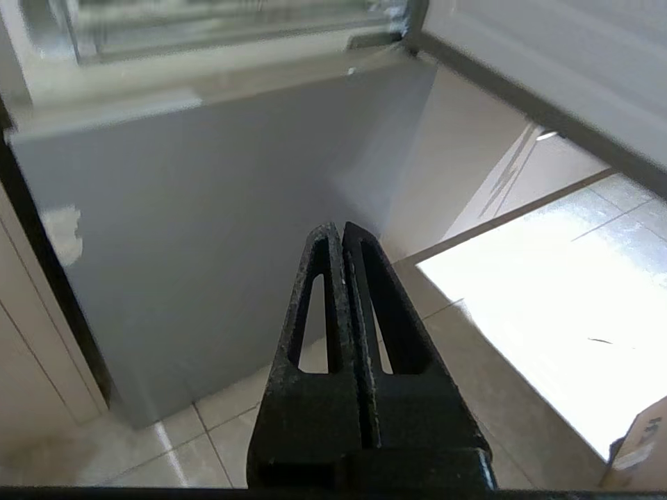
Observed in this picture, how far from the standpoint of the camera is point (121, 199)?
1.765 feet

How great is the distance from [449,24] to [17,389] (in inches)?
37.03

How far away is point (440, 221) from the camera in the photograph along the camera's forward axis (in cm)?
130.1

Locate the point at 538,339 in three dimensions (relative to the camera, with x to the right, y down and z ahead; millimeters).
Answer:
(601, 262, 1364)

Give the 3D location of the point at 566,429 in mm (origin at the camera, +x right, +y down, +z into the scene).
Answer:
(591, 458, 1178)

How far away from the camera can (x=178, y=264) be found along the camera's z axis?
2.226 ft

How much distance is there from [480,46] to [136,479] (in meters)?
1.006

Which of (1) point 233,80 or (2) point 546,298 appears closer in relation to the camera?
(1) point 233,80

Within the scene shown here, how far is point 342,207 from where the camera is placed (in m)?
0.835

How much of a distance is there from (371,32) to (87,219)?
48.5 cm

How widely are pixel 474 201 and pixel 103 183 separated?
1.079m

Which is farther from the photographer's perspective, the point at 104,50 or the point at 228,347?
the point at 228,347

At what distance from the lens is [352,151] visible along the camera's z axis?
74.1 centimetres

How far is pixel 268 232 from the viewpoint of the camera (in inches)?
29.71

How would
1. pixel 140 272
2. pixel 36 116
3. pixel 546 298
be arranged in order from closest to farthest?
pixel 36 116
pixel 140 272
pixel 546 298

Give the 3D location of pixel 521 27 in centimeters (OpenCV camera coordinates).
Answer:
(21.2, -25.4, 52.3)

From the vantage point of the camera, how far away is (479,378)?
123.6cm

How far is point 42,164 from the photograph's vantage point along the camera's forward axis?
448 millimetres

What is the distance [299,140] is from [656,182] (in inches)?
16.95

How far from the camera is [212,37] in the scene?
545mm

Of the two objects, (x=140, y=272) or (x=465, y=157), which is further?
(x=465, y=157)

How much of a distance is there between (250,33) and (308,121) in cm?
13.7

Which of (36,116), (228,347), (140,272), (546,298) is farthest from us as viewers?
(546,298)
